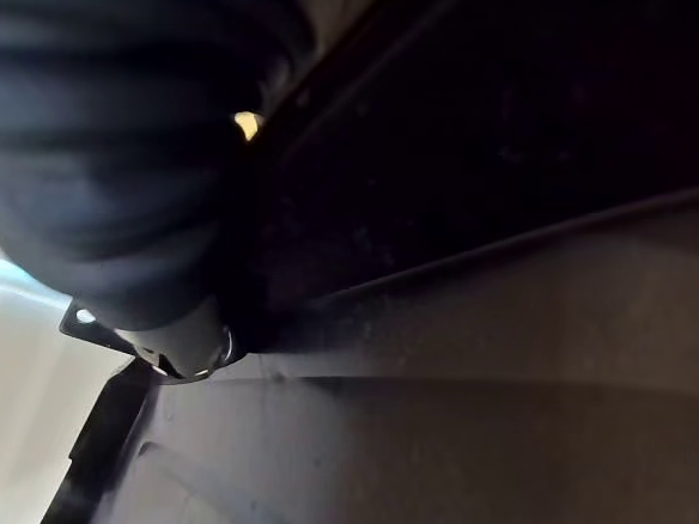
Question: Is the gap between the camera and the spot at (x=91, y=243) smaller than 10cm? Return a boolean.
Answer: True

Question: Distance of the spot at (x=141, y=187) relative to the spot at (x=505, y=256)?
Answer: Around 7.2cm.

Question: How far does the spot at (x=5, y=232) sit from the spot at (x=4, y=221)?
Answer: Around 0.4cm.

Question: How far from the camera would you say the spot at (x=505, y=256) is?
Answer: Around 7.9cm.

Question: the depth at the spot at (x=4, y=221)?
Answer: Around 6.8cm.

Question: Find the distance between the spot at (x=271, y=81) and the spot at (x=91, y=243).
Answer: Around 4.7cm.

